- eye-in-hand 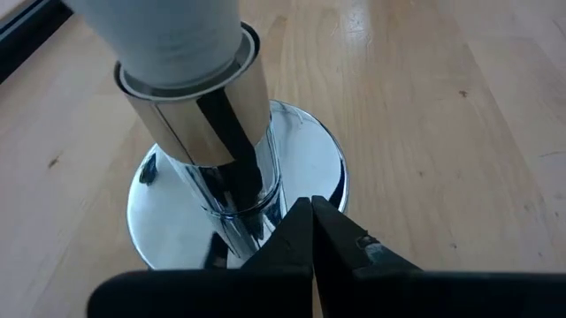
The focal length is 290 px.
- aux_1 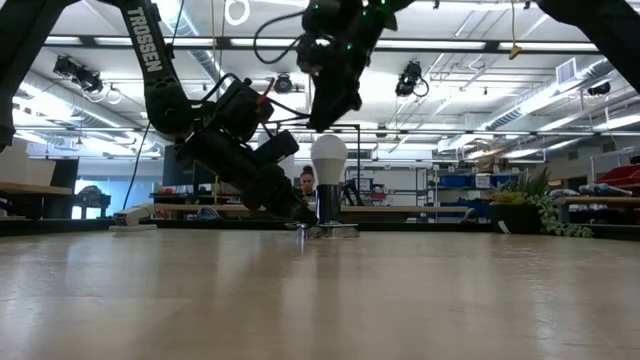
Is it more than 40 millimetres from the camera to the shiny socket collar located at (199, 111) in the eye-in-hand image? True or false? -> True.
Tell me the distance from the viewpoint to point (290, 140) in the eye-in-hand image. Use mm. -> 136
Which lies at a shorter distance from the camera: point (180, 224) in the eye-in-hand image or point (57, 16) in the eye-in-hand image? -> point (180, 224) in the eye-in-hand image
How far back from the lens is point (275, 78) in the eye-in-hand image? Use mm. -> 181
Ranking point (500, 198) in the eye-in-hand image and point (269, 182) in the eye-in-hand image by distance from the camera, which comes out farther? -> point (500, 198) in the eye-in-hand image
